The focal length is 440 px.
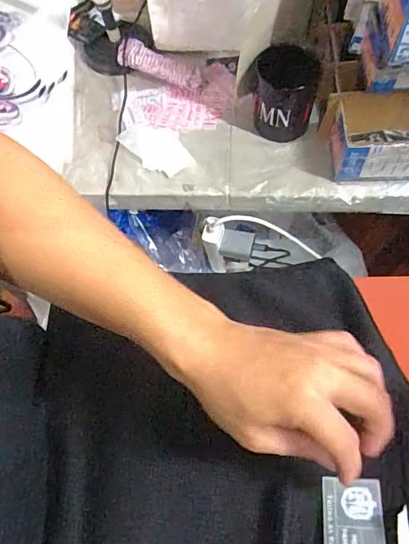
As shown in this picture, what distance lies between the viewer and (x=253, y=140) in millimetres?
639

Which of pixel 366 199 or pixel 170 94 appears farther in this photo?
pixel 170 94

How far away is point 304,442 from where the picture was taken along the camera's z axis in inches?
10.88

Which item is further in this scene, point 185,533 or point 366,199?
point 366,199

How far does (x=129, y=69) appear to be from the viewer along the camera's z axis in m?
0.700

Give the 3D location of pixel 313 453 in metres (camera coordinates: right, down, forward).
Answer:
(0.071, 0.118, 0.279)

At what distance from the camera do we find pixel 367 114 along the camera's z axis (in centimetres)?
58.2

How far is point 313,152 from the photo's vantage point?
61.0cm

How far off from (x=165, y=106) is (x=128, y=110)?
5.6cm

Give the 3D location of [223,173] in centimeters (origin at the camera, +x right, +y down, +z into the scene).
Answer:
(2.7, -13.7, 61.6)

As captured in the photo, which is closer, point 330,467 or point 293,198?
point 330,467

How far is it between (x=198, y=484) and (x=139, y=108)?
547mm

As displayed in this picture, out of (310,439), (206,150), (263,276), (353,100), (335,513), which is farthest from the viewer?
(206,150)

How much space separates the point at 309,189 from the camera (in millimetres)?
591

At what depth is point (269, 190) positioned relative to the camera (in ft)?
1.972

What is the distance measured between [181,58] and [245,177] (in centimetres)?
25.7

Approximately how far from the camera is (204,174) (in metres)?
0.618

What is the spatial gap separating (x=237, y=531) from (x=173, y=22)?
2.177ft

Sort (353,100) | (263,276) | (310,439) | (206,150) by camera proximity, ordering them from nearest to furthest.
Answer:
(310,439)
(263,276)
(353,100)
(206,150)

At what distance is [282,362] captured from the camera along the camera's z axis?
10.76 inches

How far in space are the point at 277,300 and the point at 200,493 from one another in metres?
0.175

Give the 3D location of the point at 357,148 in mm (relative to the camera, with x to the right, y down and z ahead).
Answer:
(185, -150, 529)

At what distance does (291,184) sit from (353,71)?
6.67 inches
